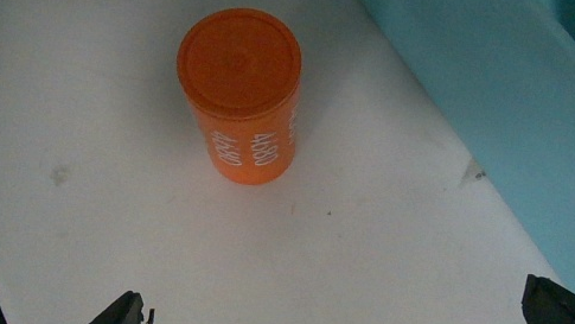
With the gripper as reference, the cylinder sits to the left.
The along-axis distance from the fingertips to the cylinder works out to 8.3 centimeters.
